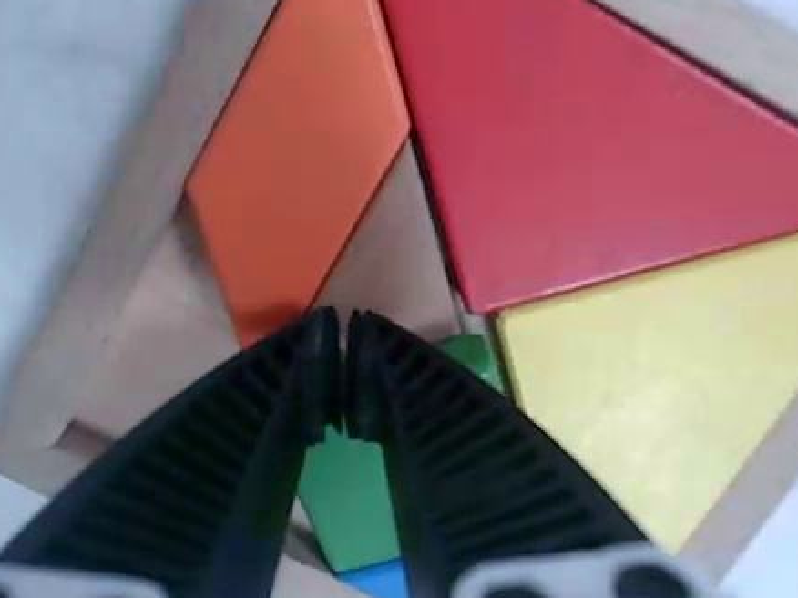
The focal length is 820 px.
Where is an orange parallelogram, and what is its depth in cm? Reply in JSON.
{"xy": [296, 137], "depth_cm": 11.8}
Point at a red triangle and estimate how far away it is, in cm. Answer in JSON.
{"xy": [578, 146], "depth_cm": 11.8}
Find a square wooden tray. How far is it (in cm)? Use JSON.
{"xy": [143, 221], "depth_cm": 12.3}
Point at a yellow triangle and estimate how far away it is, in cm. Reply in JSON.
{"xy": [687, 365], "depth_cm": 12.6}
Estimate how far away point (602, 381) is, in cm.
12.7
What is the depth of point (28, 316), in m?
0.129
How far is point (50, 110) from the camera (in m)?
0.120
